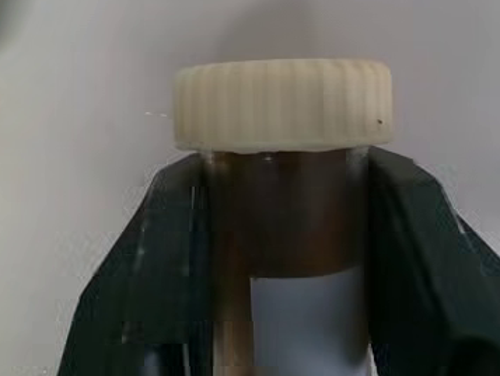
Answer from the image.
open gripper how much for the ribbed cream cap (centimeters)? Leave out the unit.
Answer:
1.3
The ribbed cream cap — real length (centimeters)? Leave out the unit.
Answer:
3.3
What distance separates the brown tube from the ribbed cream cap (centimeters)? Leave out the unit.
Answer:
2.1
